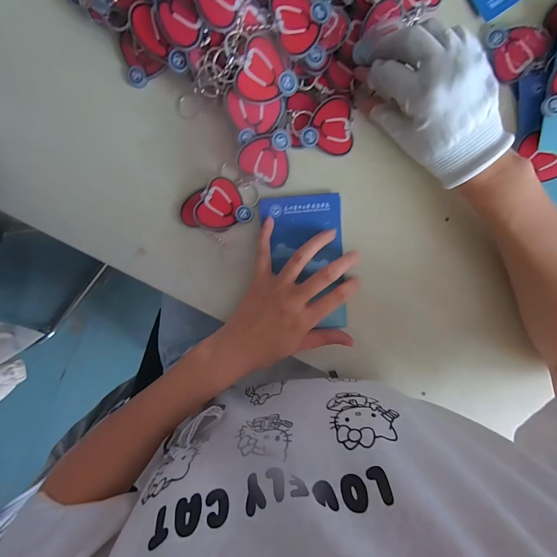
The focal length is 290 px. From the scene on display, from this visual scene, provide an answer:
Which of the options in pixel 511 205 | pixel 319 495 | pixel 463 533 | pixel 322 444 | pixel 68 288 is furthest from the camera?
pixel 68 288

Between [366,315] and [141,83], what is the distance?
1.070ft

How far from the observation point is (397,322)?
0.310 m

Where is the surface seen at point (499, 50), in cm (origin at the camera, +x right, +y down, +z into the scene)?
(21.4, -22.1, 27.9)

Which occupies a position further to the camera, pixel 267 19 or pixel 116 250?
pixel 116 250

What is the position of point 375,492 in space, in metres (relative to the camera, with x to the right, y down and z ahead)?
(0.059, 0.130, 0.175)

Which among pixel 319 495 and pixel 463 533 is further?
pixel 319 495

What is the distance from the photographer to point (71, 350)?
1.022 m

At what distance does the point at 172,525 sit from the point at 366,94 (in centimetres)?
37.7

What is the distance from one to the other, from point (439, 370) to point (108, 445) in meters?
0.333

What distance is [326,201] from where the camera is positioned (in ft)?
0.945

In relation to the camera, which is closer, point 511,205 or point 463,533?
point 463,533

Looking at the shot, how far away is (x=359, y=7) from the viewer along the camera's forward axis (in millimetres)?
262

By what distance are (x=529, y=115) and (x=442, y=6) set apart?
13.2cm

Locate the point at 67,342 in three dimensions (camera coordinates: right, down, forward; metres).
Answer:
(-0.740, 0.222, 1.007)

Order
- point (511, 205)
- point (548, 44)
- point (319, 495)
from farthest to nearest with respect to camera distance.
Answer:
point (548, 44)
point (511, 205)
point (319, 495)

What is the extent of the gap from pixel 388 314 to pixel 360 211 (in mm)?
114

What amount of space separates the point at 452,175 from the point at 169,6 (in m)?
0.274

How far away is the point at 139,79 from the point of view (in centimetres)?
27.7

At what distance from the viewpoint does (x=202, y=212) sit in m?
0.284

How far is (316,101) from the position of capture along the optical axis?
0.908 ft

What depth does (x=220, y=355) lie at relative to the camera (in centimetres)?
27.2

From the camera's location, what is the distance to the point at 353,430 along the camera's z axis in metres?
0.209
